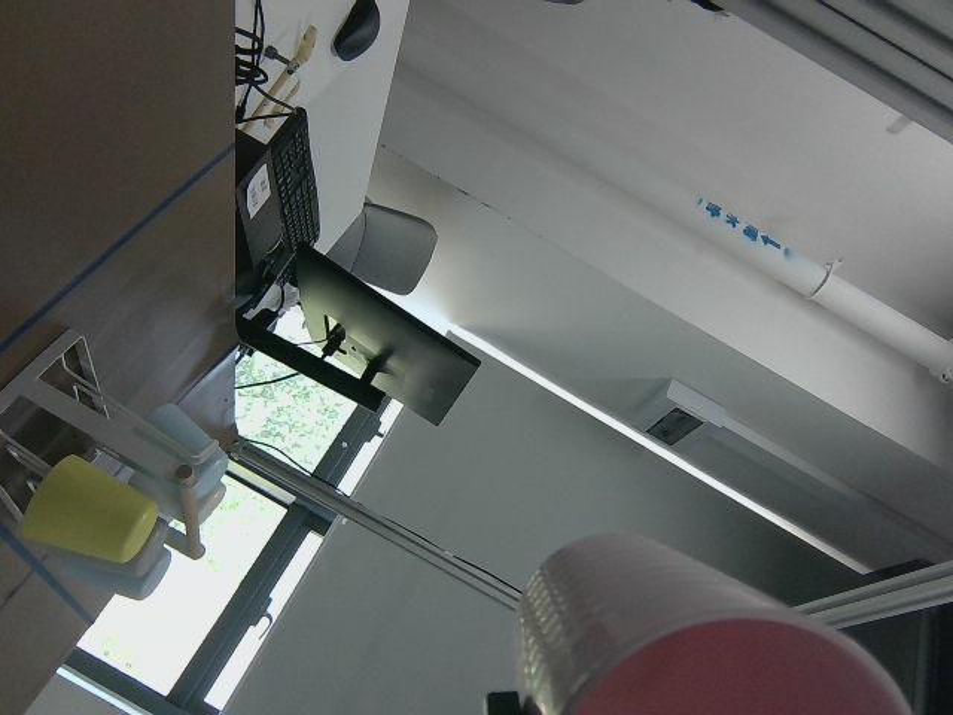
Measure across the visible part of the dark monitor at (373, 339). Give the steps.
Real size ≈ 31.3 cm
Edge pixels: (300, 290), (458, 396)
Size in the image = √((458 − 300)² + (396 − 290)²) = 190 px
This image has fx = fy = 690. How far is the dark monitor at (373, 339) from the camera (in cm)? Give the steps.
Distance from the camera = focal length × real size / size in the image = 690 × 31.3 / 190 = 113.7 cm
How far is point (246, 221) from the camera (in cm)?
95.7
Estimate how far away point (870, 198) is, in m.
2.511
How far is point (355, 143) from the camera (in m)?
1.443
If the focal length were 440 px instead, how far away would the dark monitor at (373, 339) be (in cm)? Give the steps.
Distance from the camera = focal length × real size / size in the image = 440 × 31.3 / 190 = 72.5 cm
